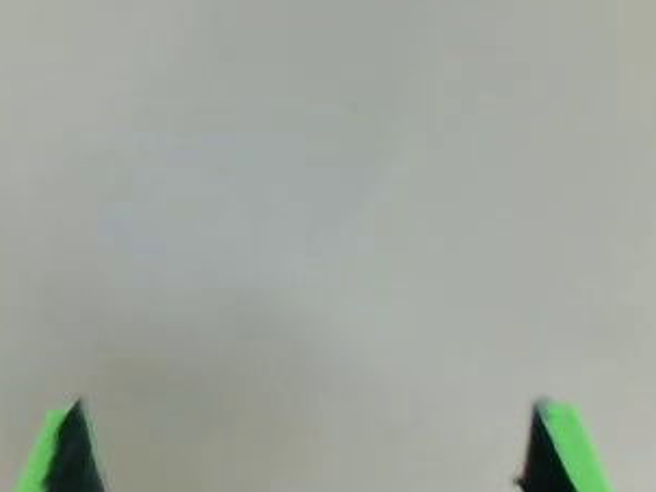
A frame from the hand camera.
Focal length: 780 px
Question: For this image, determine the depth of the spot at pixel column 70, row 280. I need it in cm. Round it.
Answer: 31cm

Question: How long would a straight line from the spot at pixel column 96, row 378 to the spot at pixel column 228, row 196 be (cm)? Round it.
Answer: 9cm

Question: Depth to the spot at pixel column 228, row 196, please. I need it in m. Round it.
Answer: 0.33m

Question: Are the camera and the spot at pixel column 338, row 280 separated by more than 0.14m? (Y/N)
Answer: Y

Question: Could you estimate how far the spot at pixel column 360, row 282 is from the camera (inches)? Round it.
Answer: 13in

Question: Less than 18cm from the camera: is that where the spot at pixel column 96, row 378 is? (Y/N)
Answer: N

